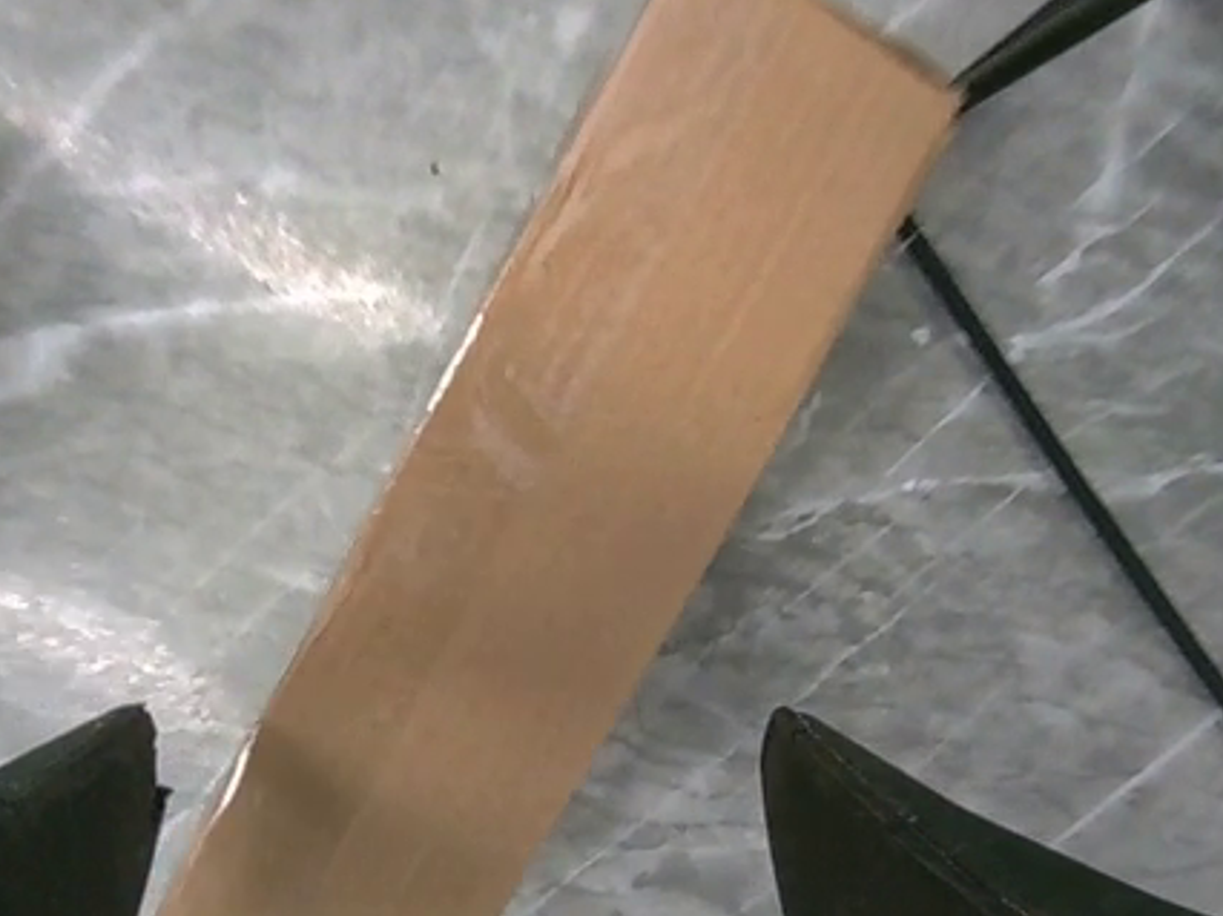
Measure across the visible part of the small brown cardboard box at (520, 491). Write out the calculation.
Physical size ≈ 5.0 cm
Endpoints: (416, 434), (693, 586)
Size in the image = sqrt((693 - 416)^2 + (586 - 434)^2) = 316 px
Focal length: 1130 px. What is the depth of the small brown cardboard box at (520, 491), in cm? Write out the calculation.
Distance = focal length * physical size / size in the image = 1130 * 5.0 / 316 = 17.9 cm
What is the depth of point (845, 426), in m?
0.271
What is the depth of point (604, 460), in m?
0.174
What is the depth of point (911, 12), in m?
0.258
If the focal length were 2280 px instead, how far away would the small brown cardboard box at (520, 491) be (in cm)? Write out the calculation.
Distance = focal length * physical size / size in the image = 2280 * 5.0 / 316 = 36.1 cm
